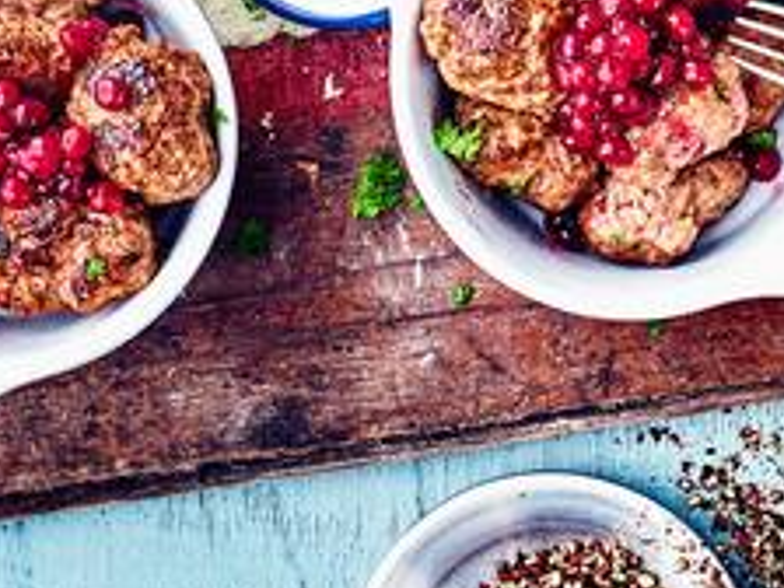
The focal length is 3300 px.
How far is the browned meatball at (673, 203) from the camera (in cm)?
90.8
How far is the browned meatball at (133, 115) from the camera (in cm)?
89.6
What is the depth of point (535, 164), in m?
0.91
